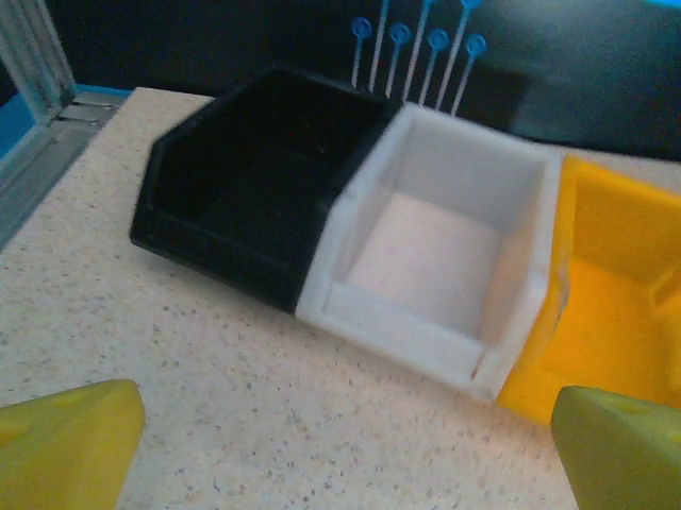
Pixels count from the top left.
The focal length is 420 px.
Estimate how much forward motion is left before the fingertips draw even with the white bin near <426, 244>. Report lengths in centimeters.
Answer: The white bin near <426, 244> lies ahead of the gripper tips, along the gripper axis, by 22.7 centimeters.
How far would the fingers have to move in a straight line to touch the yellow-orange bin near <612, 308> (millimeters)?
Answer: The Euclidean distance from the gripper fingertips to the yellow-orange bin near <612, 308> is 290 millimeters.
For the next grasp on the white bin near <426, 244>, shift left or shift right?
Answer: The white bin near <426, 244> is positioned to the gripper's right.
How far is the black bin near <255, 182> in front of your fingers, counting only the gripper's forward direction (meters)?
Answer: Along the gripper's pointing direction, the black bin near <255, 182> lies ahead of the fingertips by 0.274 meters.
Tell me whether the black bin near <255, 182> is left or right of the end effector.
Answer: To bring the tool in line with the black bin near <255, 182>, nudge it left.
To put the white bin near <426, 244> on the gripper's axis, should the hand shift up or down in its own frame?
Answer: To aim directly at the white bin near <426, 244>, the end effector must shift, in its own frame, down.
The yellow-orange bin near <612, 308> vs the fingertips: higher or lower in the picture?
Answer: The yellow-orange bin near <612, 308> is higher in the picture.
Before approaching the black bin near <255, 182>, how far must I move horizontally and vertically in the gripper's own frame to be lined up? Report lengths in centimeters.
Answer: In the gripper frame, pointing the fingers straight at the black bin near <255, 182> calls for a shift of 7.9 centimeters left and 3.3 centimeters down.
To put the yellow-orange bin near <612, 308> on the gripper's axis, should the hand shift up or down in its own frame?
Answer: To aim directly at the yellow-orange bin near <612, 308>, the end effector must shift, in its own frame, down.
